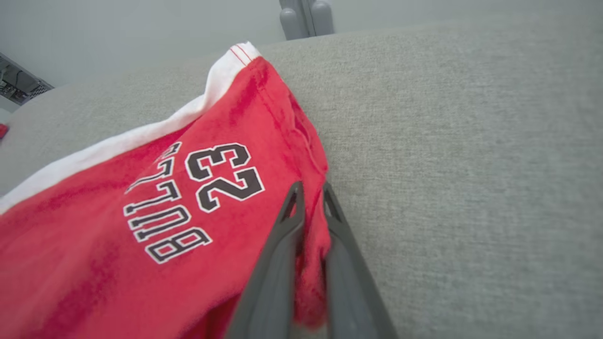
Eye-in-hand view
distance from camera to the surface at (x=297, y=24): 50 cm
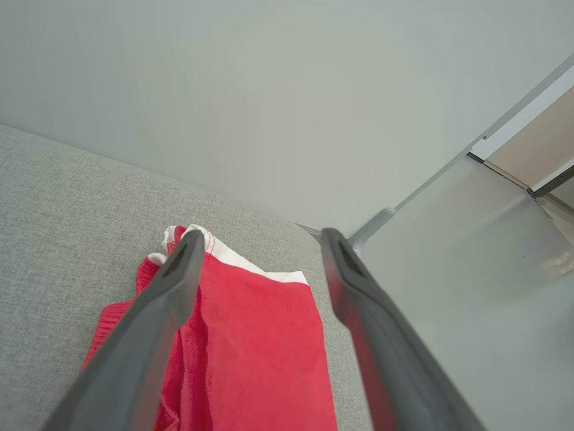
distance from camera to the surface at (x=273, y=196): 75 cm
